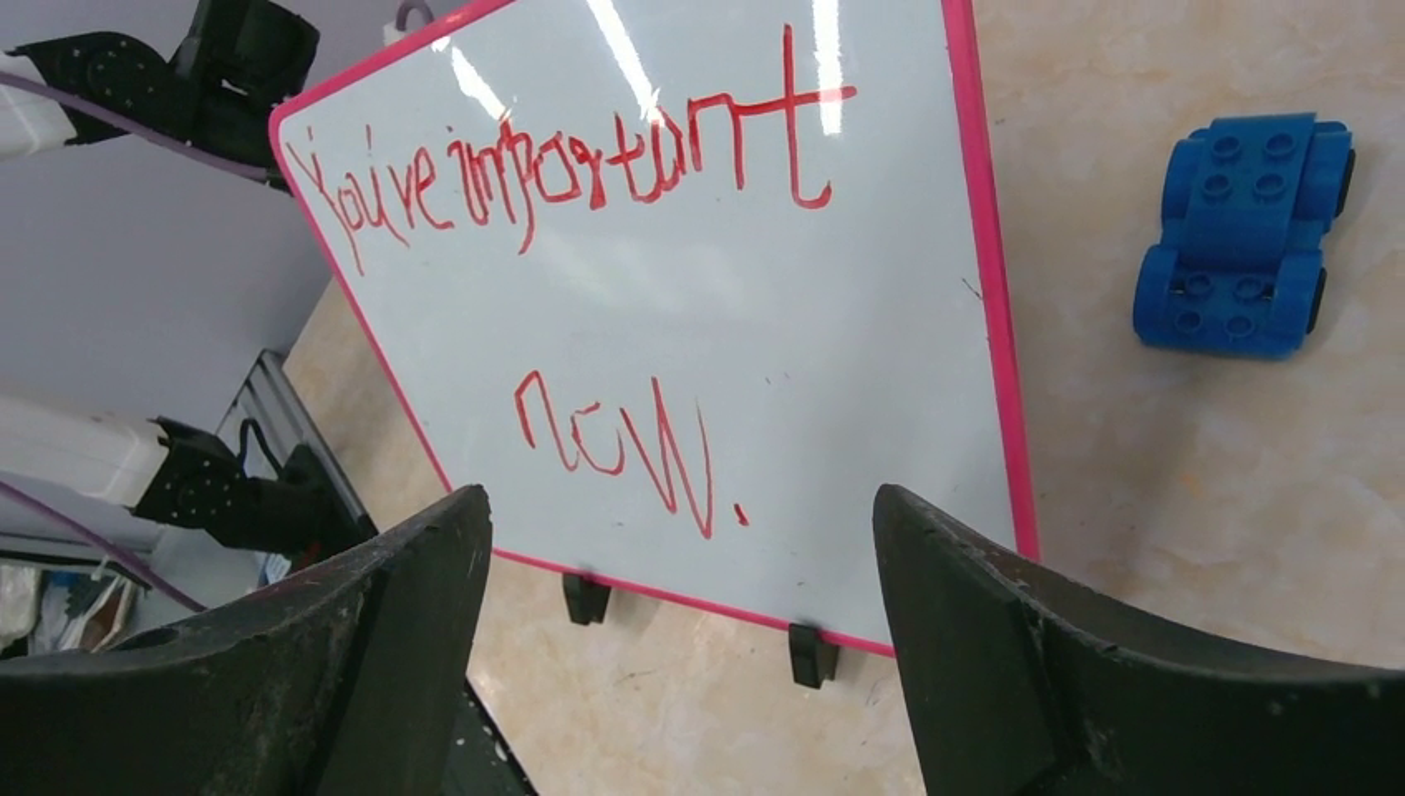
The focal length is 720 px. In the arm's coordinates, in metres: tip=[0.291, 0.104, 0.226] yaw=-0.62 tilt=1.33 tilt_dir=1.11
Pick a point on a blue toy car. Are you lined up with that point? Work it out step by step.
Blue toy car: at (1231, 281)
Where the gripper would land if lowered straight down: (965, 614)
Offset right in the picture: about 0.125 m
Offset up in the picture: about 0.112 m
Picture right, in the arm's axes = (cos(yaw), sin(yaw)) = (cos(-0.62), sin(-0.62)) = (0.814, -0.581)
Picture up, in the arm's axes = (-sin(yaw), cos(yaw)) = (0.581, 0.814)
Move = offset right * picture right + offset up * picture up = 0.125 * (0.814, -0.581) + 0.112 * (0.581, 0.814) = (0.167, 0.019) m
New position = tip + move = (0.291, 0.104) + (0.167, 0.019) = (0.458, 0.123) m
Length of the move = sqrt(0.167^2 + 0.019^2) = 0.168 m
Lined up (within 0.02 m)? 0.168 >= 0.02, so no
